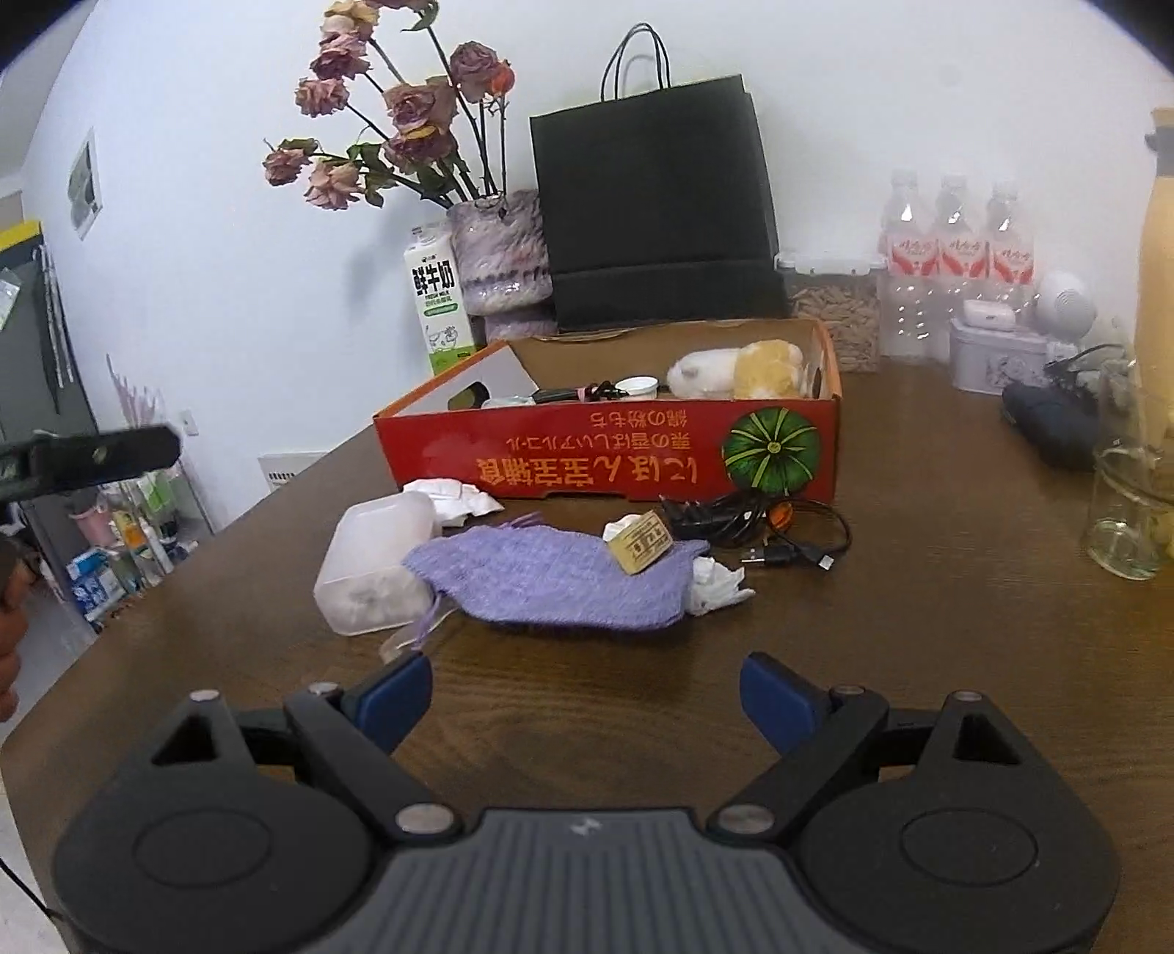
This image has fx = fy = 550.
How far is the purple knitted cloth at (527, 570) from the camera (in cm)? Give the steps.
Real size ≈ 13.7 cm
Edges: (404, 563), (694, 581)
Size in pixels = sqrt((694 - 404)^2 + (581 - 563)^2) = 291 px
Distance from the camera = focal length * real size / size in pixels = 550 * 13.7 / 291 = 25.9 cm
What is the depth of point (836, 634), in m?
0.221
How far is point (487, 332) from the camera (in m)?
0.661
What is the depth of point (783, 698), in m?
0.106
